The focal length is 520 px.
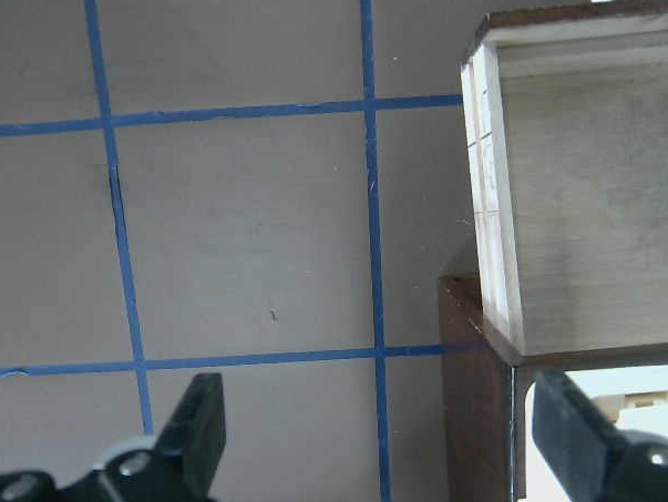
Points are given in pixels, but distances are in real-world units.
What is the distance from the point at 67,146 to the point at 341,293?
28.4cm

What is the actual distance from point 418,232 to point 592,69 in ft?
0.64

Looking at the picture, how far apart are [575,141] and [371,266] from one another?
20.5 cm

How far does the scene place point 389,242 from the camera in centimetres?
48.2

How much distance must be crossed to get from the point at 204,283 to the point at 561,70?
348mm

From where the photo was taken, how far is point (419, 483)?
1.728 ft

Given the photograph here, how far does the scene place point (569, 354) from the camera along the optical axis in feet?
0.92

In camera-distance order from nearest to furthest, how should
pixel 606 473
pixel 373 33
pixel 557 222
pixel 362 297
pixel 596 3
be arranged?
1. pixel 606 473
2. pixel 596 3
3. pixel 557 222
4. pixel 373 33
5. pixel 362 297

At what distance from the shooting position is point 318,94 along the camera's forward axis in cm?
46.0

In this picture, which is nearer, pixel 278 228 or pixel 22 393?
pixel 278 228

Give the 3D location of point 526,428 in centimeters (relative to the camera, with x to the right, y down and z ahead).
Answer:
(10.7, 9.8, 28.5)

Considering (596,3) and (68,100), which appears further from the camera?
(68,100)

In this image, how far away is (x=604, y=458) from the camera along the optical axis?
104mm

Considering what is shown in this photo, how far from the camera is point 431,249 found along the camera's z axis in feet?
1.58

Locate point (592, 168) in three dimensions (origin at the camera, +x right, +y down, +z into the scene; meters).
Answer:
(0.182, -0.058, 0.362)

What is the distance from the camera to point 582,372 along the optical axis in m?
0.27

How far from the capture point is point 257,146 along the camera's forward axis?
18.45 inches
